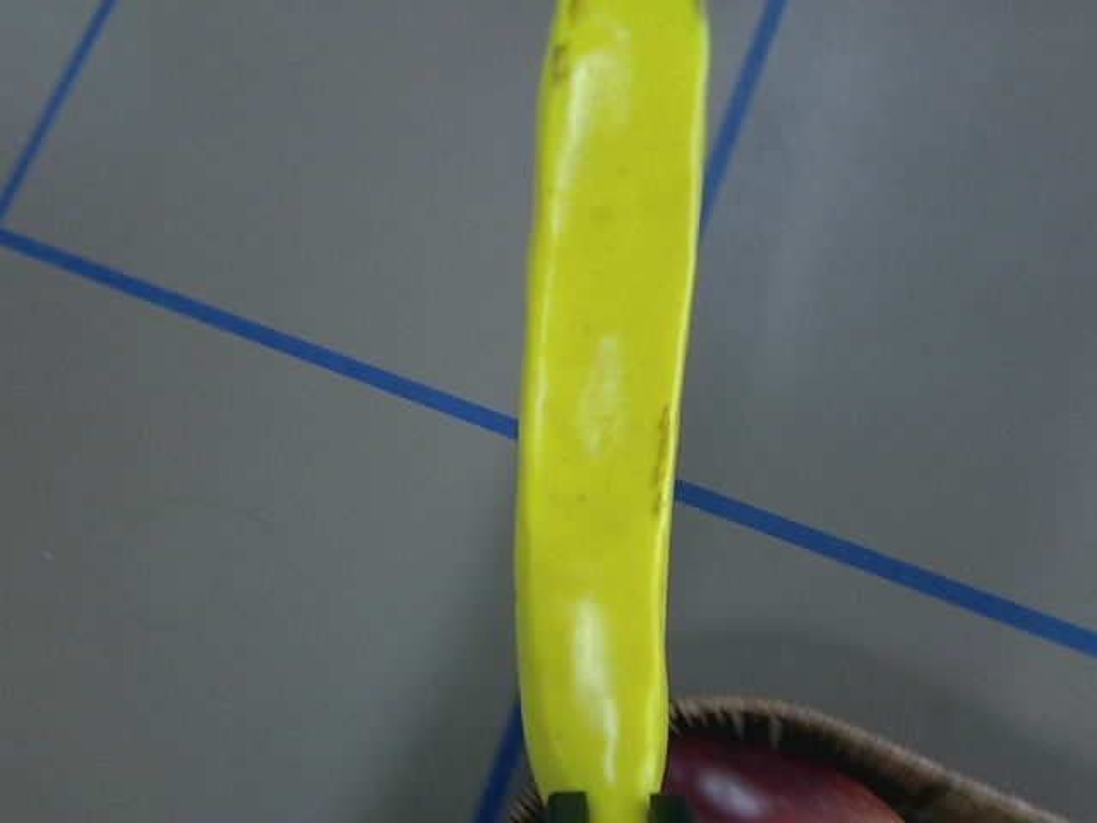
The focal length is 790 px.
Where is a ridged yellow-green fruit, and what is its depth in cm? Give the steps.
Pixel: (626, 64)
Opposite edges: (524, 403), (678, 413)
Size in pixels = sqrt((678 - 524)^2 + (413 - 403)^2) = 154 px
True size ≈ 3.2 cm
Distance = focal length * true size / size in pixels = 790 * 3.2 / 154 = 16.4 cm
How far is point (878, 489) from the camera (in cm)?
37.6
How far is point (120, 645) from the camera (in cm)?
44.1
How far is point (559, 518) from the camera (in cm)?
15.9
